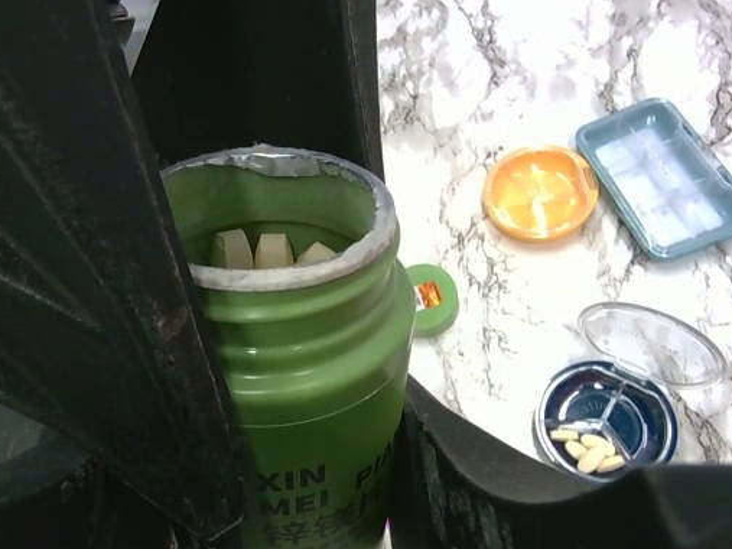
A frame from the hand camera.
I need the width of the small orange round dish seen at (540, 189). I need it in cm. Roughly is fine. About 7 cm.
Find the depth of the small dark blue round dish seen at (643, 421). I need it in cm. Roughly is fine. About 32 cm.
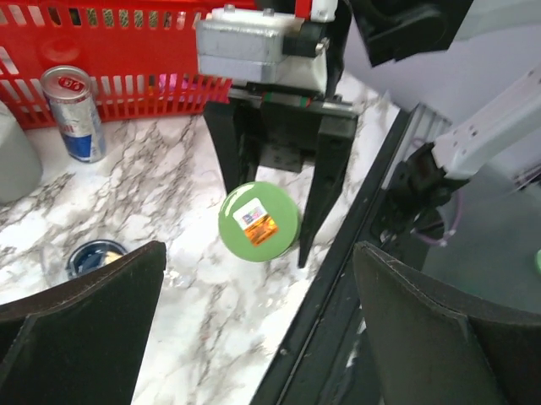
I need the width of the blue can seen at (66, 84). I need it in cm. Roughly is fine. About 5 cm.
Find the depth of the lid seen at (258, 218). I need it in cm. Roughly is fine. About 20 cm.
